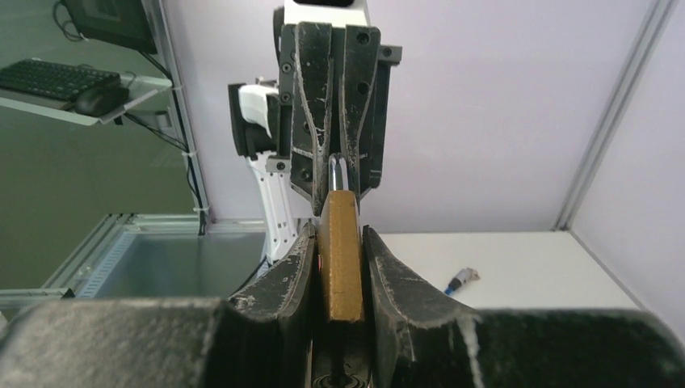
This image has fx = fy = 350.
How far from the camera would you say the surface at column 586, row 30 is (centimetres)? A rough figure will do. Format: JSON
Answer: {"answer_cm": 73}
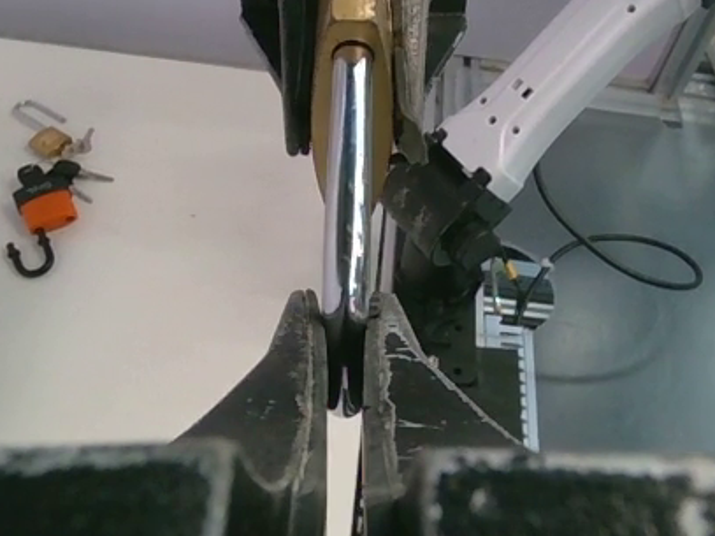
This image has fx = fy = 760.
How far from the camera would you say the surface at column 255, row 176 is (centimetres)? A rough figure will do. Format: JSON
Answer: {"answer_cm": 71}
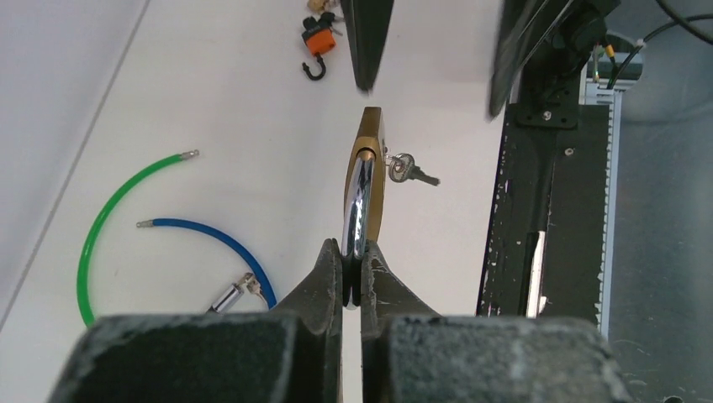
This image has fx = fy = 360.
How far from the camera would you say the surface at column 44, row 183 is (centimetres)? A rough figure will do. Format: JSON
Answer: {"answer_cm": 62}
